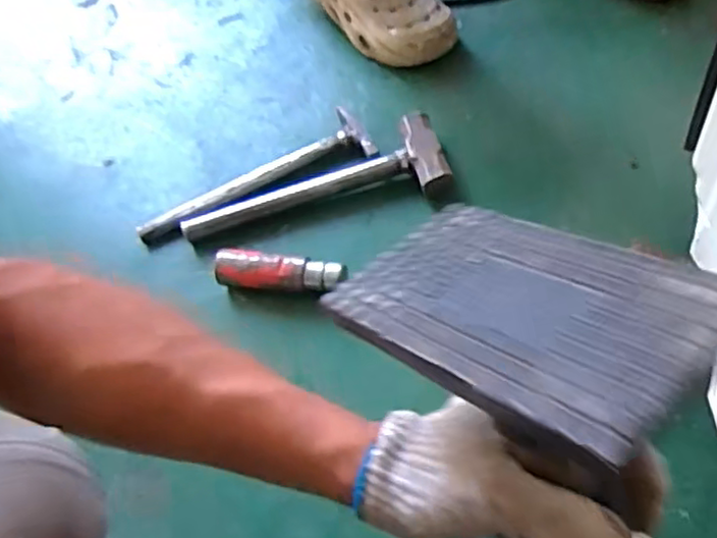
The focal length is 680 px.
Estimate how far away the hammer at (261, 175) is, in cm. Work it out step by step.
Edges: (136, 230), (365, 134)
Physical size across the view ≈ 30.5 cm
Size in the image = √((365 - 136)² + (230 - 134)²) = 248 px
Distance = focal length × physical size / size in the image = 680 × 30.5 / 248 = 83.6 cm
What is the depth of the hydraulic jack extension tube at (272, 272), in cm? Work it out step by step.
Edges: (213, 267), (346, 278)
Physical size across the view ≈ 14.5 cm
Size in the image = √((346 - 213)² + (278 - 267)²) = 133 px
Distance = focal length × physical size / size in the image = 680 × 14.5 / 133 = 74.1 cm
